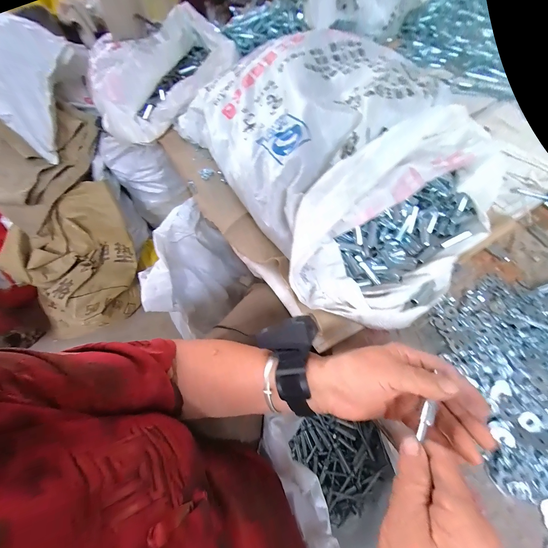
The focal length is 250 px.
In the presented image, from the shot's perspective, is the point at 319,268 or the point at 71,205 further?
the point at 71,205

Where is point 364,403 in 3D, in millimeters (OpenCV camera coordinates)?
(87, 125, 239)

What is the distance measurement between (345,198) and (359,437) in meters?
0.563

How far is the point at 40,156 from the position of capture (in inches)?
26.19

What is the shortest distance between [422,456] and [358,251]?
9.71 inches

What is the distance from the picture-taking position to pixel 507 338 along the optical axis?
32.3 centimetres

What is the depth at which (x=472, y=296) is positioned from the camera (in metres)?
0.369

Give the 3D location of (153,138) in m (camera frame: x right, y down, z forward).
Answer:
(-0.282, -0.316, 0.576)

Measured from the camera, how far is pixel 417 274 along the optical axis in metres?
0.348

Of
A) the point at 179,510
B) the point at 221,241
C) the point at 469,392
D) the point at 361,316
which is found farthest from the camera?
the point at 221,241

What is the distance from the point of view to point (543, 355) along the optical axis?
302mm

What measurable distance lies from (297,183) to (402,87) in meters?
0.224

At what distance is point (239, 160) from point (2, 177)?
691 mm

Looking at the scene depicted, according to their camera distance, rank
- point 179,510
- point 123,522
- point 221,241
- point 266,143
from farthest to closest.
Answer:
point 221,241 → point 266,143 → point 179,510 → point 123,522

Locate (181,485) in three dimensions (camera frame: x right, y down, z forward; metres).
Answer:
(-0.074, 0.169, 0.197)

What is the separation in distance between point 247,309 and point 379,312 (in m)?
0.193

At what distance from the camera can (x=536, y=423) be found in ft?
0.887

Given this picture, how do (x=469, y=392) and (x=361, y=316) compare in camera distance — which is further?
(x=361, y=316)

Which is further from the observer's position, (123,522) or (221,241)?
(221,241)

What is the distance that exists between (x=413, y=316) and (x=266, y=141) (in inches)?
12.95

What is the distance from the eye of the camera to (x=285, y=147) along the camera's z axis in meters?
0.346

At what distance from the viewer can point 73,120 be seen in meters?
0.689

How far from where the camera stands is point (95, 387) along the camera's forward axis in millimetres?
221
